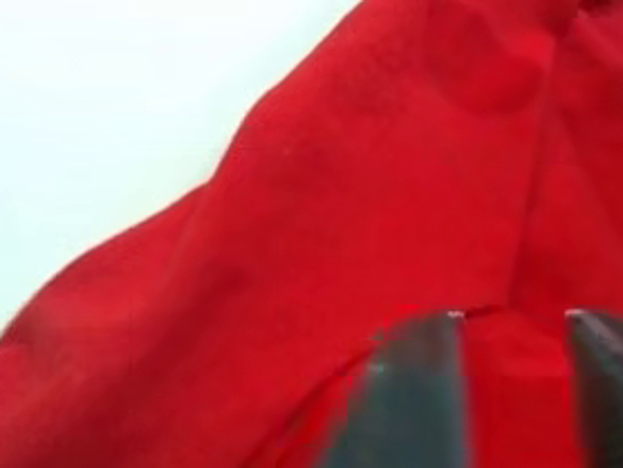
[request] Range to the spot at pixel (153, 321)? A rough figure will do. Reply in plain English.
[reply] Somewhere near 15 centimetres.
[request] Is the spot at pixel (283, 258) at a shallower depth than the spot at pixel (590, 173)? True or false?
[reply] true
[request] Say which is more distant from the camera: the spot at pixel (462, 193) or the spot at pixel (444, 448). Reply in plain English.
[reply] The spot at pixel (462, 193) is the farther one.
